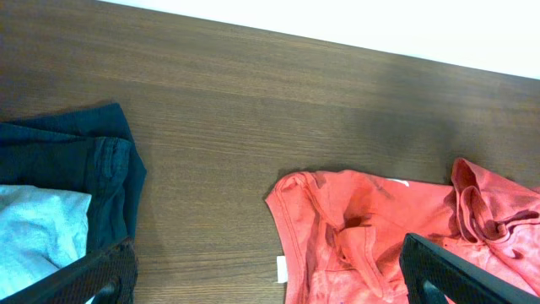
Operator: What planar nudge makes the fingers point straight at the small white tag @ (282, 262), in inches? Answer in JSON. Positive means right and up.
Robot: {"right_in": 0.6, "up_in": -8.8}
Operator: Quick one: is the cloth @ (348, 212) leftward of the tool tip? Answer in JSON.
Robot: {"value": false}
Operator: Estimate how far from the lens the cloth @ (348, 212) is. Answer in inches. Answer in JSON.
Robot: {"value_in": 15.9}
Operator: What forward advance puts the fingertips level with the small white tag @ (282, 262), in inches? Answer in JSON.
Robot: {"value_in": 7.7}
